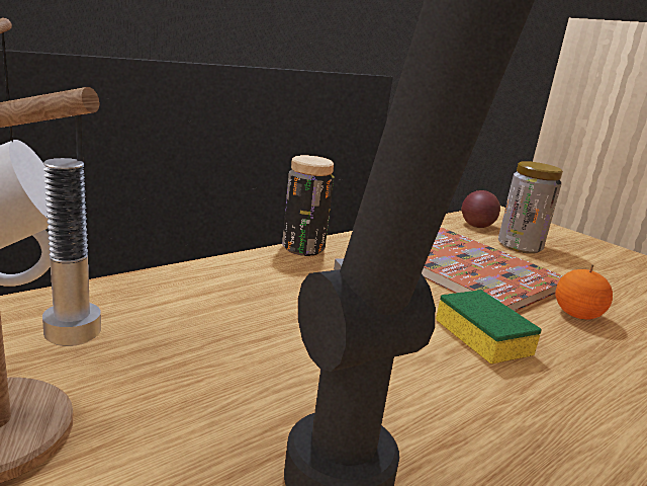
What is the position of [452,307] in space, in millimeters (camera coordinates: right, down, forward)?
(141, 70, 601)

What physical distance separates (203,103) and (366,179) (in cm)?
50.5

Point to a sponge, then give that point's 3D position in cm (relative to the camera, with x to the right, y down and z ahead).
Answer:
(487, 326), at (16.8, 8.5, 56.0)

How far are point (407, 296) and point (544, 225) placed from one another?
634 millimetres

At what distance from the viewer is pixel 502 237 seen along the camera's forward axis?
0.899m

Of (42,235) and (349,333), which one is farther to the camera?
(42,235)

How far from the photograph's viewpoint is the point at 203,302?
1.993ft

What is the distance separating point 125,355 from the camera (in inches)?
19.53

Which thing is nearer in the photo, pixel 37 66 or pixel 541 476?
pixel 541 476

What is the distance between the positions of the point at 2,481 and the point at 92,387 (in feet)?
0.354

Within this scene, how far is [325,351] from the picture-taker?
32.0 cm

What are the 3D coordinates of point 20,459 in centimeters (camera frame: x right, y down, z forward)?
(-19.6, 13.9, 35.4)

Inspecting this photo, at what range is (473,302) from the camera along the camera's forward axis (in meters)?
0.611

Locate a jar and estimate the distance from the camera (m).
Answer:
[530,207], 0.855 m

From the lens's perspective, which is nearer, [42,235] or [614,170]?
[42,235]

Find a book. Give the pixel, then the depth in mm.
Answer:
(486, 271), 751 mm

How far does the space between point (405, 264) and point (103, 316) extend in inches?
14.98

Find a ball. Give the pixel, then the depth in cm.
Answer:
(480, 209), 94.8 cm

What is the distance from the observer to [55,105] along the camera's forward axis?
281 millimetres

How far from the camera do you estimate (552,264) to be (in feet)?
2.790

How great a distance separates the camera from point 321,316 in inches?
12.60
